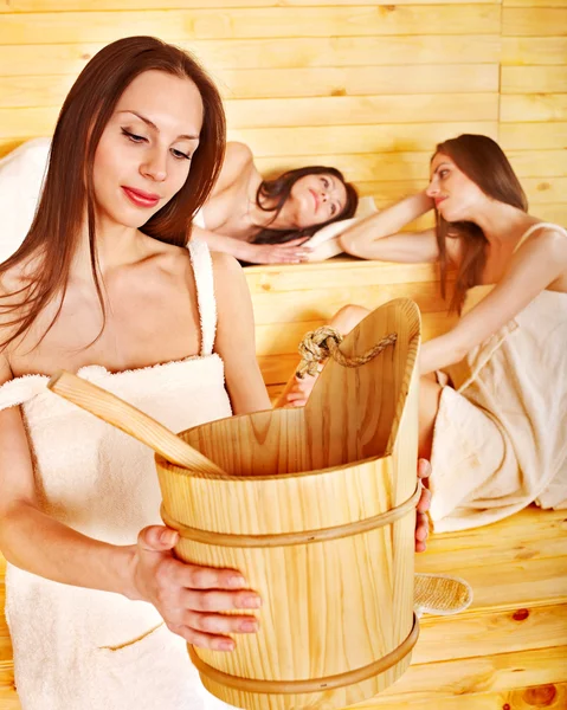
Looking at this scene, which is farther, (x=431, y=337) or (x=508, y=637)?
(x=431, y=337)

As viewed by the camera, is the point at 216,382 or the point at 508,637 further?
the point at 508,637

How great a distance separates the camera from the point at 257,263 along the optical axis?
271 centimetres

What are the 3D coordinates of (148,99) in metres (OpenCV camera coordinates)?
(-0.18, -0.33, 1.07)

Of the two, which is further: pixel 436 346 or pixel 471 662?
pixel 436 346

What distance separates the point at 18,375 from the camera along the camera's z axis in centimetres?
109

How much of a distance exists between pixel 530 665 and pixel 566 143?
1968 millimetres

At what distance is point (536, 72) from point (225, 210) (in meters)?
1.24

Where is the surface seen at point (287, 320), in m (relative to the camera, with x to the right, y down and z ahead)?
(0.01, -0.12, 2.72)

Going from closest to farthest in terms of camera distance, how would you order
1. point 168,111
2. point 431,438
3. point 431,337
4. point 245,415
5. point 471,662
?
point 245,415 → point 168,111 → point 471,662 → point 431,438 → point 431,337

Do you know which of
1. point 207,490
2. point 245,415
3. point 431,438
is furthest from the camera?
point 431,438

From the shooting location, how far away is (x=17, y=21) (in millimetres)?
2564

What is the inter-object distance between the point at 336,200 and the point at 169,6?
0.83 meters

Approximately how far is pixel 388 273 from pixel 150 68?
1804 mm

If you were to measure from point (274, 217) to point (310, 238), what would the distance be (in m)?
0.14

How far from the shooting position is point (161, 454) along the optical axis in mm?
691

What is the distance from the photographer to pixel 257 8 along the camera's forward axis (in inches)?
106

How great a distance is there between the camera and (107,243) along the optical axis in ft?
3.79

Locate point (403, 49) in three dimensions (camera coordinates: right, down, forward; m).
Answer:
(0.41, -1.05, 2.83)

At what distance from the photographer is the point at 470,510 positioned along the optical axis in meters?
2.38

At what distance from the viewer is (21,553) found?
0.94 m

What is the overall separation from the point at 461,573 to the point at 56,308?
4.28 feet

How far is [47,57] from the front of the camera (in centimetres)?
260
